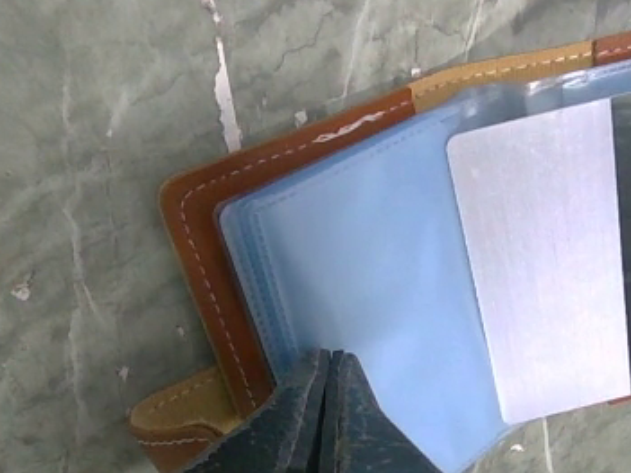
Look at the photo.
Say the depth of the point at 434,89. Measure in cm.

About 15.2 cm.

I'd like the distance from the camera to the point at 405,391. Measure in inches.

About 6.4 in.

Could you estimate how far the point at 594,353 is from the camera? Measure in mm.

About 173 mm.

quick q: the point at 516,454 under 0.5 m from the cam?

Yes.

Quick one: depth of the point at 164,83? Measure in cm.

About 12.8 cm.

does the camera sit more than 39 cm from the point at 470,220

No.

